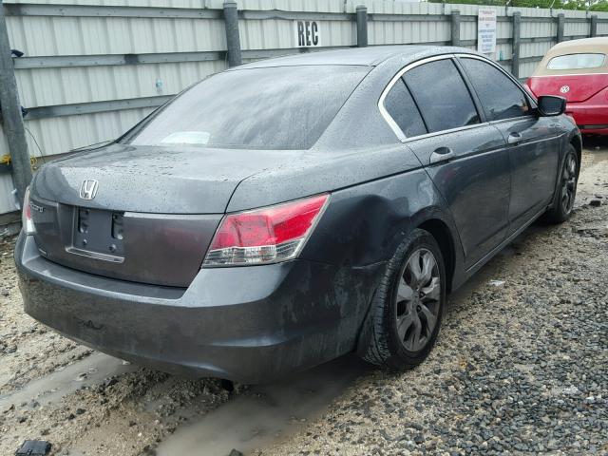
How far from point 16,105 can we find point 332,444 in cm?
447

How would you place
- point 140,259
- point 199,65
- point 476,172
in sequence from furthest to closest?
1. point 199,65
2. point 476,172
3. point 140,259

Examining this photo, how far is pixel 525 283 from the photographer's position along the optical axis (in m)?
4.18

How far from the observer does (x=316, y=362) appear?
2.49 meters

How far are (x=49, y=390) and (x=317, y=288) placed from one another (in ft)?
5.50

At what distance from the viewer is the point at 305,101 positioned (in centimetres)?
297

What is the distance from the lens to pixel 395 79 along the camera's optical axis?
3.19 metres

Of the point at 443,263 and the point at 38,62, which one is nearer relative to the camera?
the point at 443,263

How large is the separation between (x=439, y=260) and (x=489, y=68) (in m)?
1.78

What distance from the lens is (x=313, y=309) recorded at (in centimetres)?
239

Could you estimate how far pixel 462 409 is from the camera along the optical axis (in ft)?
8.93

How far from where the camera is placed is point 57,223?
2.64 meters

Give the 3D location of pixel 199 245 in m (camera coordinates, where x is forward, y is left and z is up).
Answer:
(2.26, 0.39, -0.07)

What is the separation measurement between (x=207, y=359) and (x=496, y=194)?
225 centimetres

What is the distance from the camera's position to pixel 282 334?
2301mm

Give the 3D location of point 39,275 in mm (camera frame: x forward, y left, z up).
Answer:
(2709, 1180, -214)

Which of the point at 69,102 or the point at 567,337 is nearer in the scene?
the point at 567,337

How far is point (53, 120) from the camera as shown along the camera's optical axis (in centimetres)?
609

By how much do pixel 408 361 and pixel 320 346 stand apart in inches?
27.6

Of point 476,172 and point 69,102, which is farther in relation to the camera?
point 69,102

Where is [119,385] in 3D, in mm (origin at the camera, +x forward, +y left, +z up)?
(3135, 954, -811)

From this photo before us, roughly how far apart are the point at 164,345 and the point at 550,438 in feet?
5.28

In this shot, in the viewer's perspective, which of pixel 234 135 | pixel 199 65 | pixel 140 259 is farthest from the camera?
pixel 199 65
